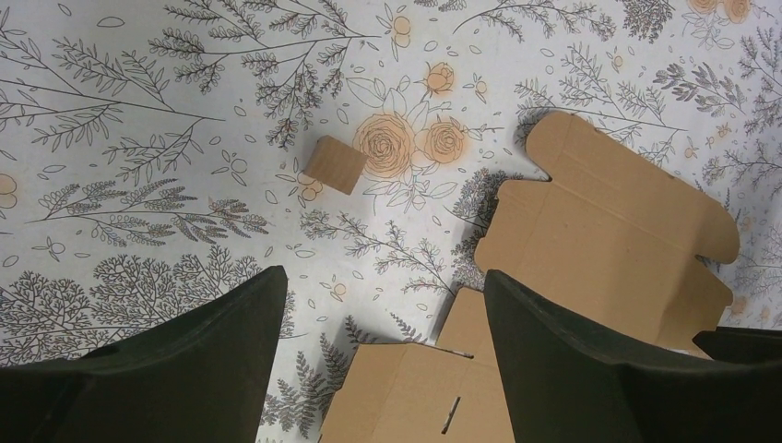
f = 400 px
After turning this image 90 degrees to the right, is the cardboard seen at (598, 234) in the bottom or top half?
bottom
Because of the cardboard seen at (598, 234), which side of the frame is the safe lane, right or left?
left
